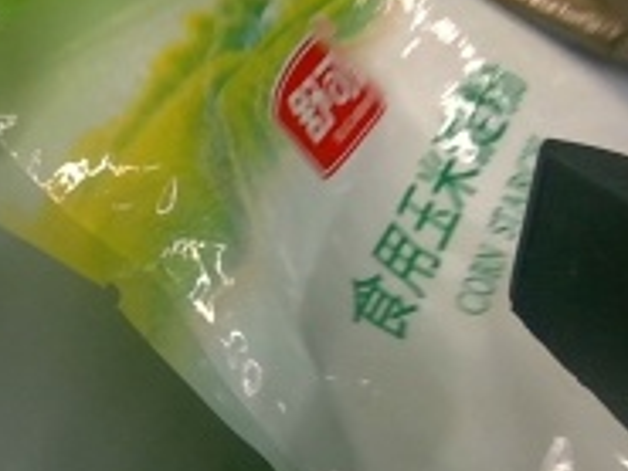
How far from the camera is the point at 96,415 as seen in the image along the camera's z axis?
11.8 cm

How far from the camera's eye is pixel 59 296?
0.111 meters

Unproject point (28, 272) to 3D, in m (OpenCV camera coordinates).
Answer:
(-0.044, 0.006, 0.110)

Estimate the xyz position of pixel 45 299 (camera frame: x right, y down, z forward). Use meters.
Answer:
(-0.041, 0.010, 0.109)

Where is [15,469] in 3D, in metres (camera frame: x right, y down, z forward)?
(-0.045, 0.036, 0.107)

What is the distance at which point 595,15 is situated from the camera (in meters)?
0.242

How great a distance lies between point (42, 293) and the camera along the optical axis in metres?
0.109

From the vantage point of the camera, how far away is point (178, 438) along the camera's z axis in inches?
4.39

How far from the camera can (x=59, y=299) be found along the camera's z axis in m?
0.111

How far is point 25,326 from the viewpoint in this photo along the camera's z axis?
0.114m

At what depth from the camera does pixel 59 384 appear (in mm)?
116

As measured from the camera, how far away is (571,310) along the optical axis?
9.7 cm
